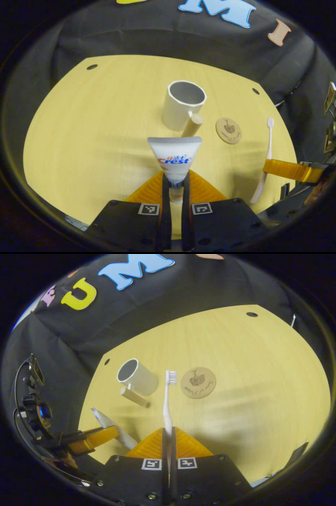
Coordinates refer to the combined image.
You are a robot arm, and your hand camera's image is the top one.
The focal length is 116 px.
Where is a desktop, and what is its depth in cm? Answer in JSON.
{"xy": [89, 136], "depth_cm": 22.0}
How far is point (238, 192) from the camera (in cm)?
21.5
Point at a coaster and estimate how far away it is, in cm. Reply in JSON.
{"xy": [229, 130], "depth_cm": 32.1}
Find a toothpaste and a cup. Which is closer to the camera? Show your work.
Toothpaste: at (174, 157), depth: about 9.1 cm
Cup: at (183, 104), depth: about 20.8 cm
Comparison: 9.1 < 20.8
Answer: toothpaste
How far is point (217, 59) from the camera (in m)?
0.548
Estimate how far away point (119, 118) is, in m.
0.268
